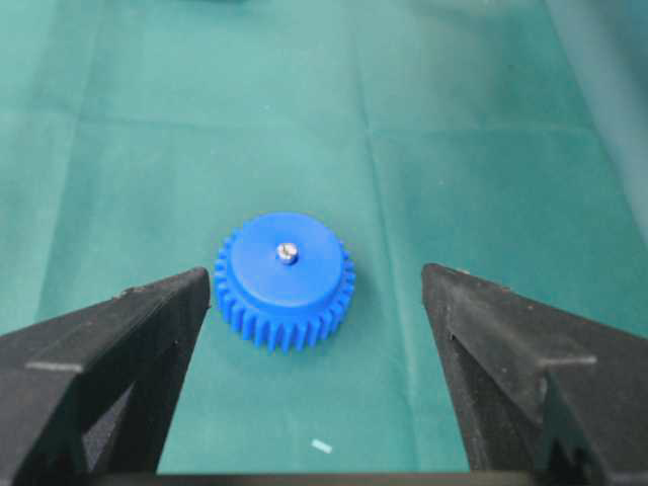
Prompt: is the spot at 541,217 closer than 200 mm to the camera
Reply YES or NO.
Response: NO.

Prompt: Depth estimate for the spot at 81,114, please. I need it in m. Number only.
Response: 0.52

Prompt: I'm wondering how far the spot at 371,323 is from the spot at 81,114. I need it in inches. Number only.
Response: 11

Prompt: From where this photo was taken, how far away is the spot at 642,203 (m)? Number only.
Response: 0.54

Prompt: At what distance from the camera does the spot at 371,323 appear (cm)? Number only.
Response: 45

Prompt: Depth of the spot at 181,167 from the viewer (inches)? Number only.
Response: 20

